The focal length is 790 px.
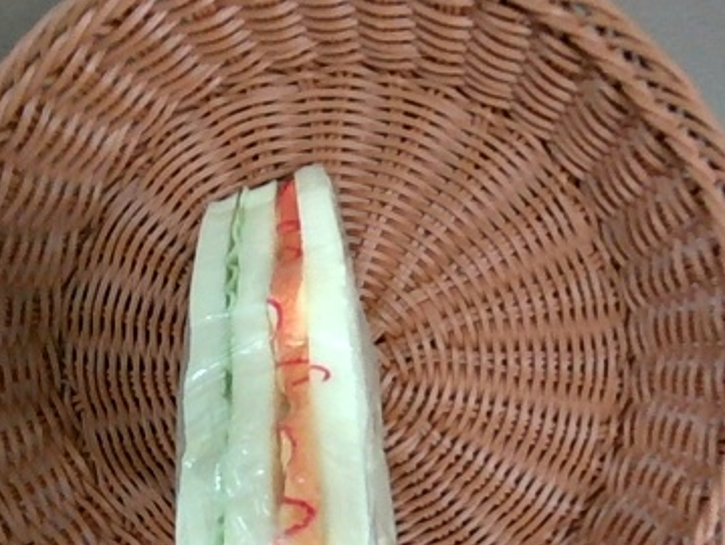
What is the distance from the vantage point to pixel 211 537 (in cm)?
19.1

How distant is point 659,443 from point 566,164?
0.345ft

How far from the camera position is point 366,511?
19.6 centimetres

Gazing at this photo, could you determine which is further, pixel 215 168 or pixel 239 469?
pixel 215 168

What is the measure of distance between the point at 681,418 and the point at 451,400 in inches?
3.22

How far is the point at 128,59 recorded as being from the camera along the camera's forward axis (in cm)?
27.5

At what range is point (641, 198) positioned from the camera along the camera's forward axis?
0.871ft

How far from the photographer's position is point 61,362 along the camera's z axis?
0.307m

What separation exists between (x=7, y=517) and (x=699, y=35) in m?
0.309

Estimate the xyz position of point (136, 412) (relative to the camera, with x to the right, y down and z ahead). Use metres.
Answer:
(-0.088, 0.055, 0.303)

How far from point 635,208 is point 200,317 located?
0.491 ft

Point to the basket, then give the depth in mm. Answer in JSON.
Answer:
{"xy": [584, 134], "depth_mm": 270}

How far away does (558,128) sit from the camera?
0.911 feet

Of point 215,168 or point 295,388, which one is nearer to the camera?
point 295,388

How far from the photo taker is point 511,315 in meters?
0.284

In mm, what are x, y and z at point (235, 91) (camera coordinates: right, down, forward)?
(-46, -65, 298)

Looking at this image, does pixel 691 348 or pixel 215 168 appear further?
pixel 215 168

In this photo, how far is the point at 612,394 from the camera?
0.287 meters
